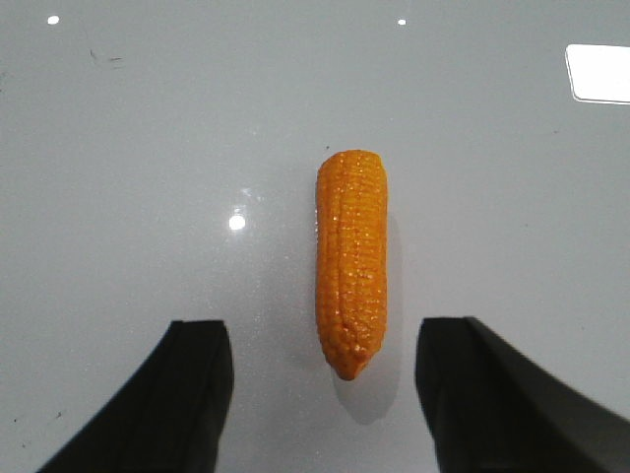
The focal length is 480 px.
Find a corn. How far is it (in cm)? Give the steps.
Position in the image: (352, 177)
Endpoints: (350, 379), (352, 150)
Size in the image = sqrt((352 - 350)**2 + (379 - 150)**2) = 229 px
True size ~ 13.2 cm
Depth = focal length * true size / size in the image = 480 * 13.2 / 229 = 27.7 cm
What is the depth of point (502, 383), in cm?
8.6
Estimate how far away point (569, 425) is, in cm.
7.1
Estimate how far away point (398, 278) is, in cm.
29.6
